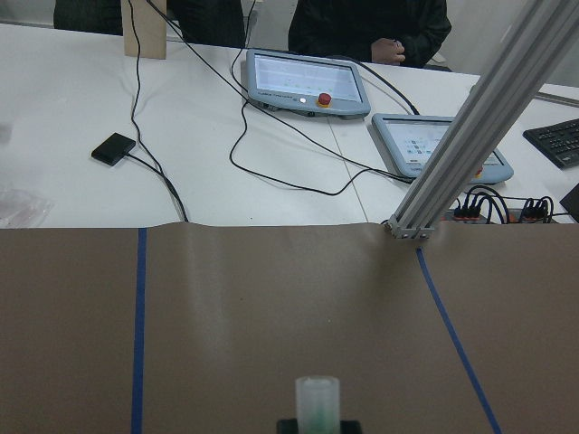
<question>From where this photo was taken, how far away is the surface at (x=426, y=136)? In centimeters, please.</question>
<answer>around 99.7 cm</answer>
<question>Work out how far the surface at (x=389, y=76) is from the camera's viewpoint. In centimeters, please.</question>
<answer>around 120.1 cm</answer>
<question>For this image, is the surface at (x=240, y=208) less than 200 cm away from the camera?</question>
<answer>yes</answer>
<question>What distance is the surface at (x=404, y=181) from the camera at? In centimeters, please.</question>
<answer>around 90.6 cm</answer>
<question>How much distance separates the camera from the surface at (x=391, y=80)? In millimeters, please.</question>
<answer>around 1188 mm</answer>
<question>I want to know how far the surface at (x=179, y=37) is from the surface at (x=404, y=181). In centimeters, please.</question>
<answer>around 68.4 cm</answer>
